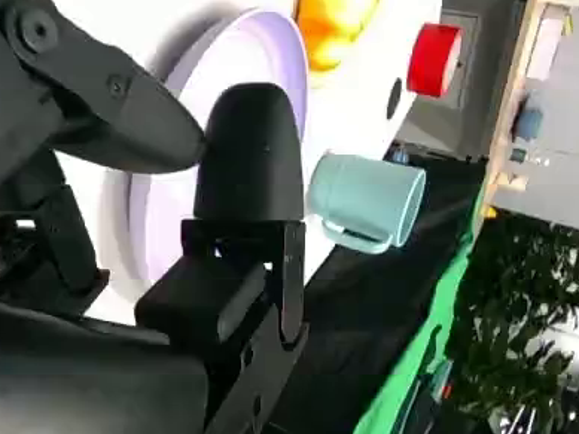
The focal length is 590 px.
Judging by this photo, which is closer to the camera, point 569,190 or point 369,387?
point 369,387

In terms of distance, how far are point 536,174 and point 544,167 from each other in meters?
0.04

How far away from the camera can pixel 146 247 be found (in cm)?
30.2

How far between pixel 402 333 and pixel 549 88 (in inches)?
57.05

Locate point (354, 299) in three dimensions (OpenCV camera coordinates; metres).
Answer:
(0.111, 0.144, 1.029)

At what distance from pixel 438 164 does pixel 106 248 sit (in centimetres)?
100.0

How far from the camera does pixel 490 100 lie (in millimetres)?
1954

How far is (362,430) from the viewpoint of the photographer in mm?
891

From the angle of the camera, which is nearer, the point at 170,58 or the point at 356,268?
the point at 170,58

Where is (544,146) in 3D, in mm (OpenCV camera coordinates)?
(915, -255, 2251)

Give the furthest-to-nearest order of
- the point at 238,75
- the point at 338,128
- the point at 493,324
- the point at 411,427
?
the point at 493,324 > the point at 411,427 > the point at 338,128 > the point at 238,75

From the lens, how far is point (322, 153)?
1.907 feet

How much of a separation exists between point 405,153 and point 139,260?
102.2 centimetres

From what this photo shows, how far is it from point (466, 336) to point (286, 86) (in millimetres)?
3789

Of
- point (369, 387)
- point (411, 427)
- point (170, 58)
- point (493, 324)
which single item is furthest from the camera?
point (493, 324)

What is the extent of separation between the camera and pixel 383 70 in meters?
0.69

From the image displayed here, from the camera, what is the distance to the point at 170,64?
1.004 ft

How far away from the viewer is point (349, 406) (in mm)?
909

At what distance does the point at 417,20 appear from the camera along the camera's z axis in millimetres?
763

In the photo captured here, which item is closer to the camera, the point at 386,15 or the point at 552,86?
the point at 386,15

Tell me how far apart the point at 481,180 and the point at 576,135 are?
120.3 cm

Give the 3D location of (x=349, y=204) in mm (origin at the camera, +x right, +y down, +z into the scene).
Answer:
(54, -12, 562)

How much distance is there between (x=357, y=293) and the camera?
103.7 cm
